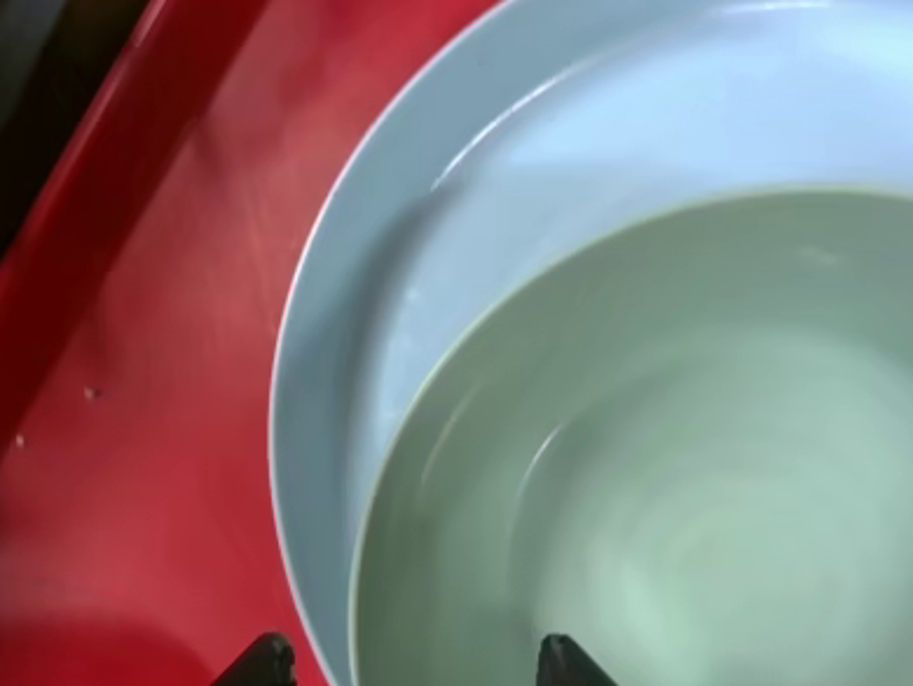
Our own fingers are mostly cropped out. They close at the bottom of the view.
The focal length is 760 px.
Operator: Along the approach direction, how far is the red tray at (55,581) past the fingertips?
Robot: Roughly 2.8 in.
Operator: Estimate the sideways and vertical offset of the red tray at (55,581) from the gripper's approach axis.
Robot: Left: 3.4 in / down: 1.7 in.
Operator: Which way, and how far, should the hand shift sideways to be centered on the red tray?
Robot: Left: 3.4 in.
